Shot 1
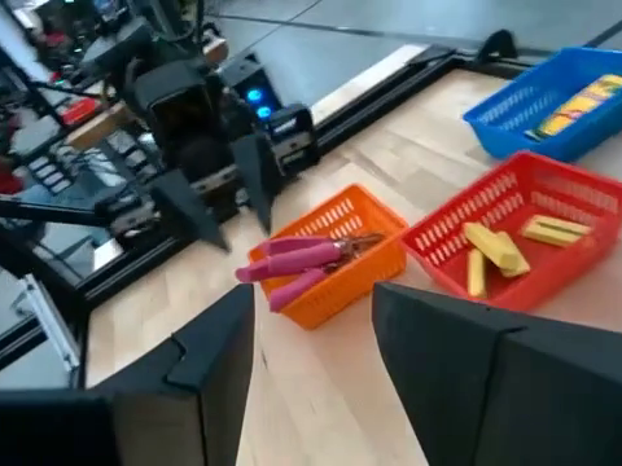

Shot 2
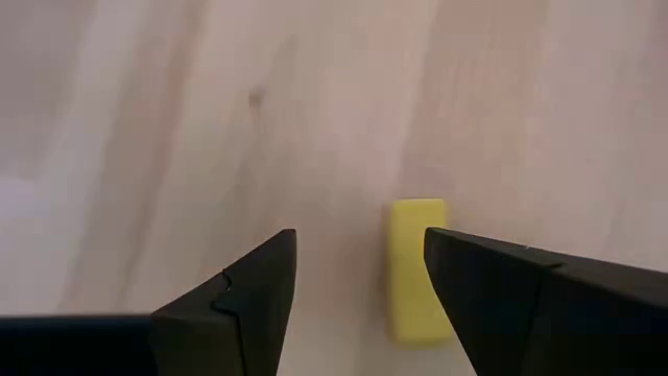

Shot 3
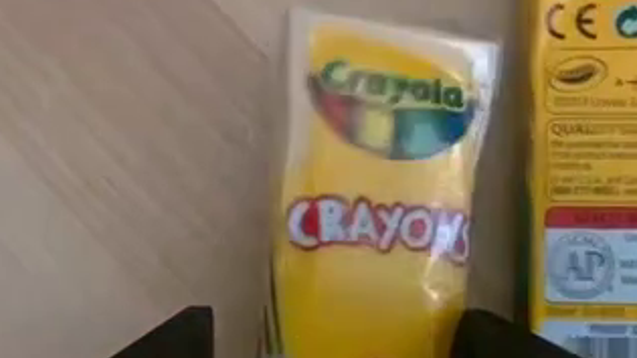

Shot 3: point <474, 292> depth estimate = 120 millimeters
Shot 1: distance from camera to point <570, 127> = 416 millimeters
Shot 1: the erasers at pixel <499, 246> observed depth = 379 millimeters
